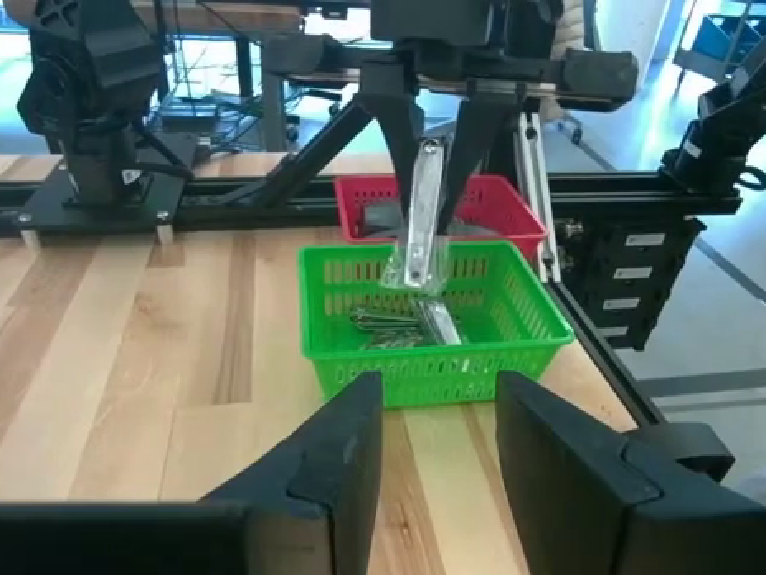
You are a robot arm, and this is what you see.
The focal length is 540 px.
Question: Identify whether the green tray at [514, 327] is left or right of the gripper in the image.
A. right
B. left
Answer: A. right

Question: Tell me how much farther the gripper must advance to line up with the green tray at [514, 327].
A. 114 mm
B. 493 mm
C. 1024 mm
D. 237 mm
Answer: D. 237 mm

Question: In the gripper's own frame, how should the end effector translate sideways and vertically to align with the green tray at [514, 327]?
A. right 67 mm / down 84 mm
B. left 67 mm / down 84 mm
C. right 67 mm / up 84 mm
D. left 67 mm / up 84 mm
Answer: A. right 67 mm / down 84 mm

